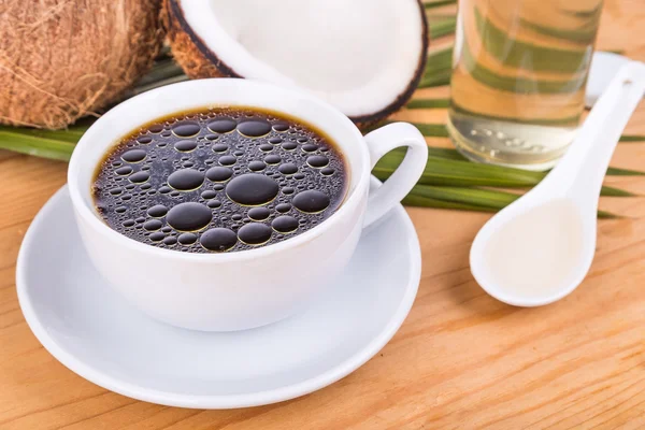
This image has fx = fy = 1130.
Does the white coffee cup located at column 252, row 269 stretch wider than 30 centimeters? nope
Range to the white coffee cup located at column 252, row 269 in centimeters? around 38.4 centimeters
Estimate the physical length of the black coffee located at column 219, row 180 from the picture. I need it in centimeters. around 9.7 centimeters
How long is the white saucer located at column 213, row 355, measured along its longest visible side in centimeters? around 13.6 centimeters
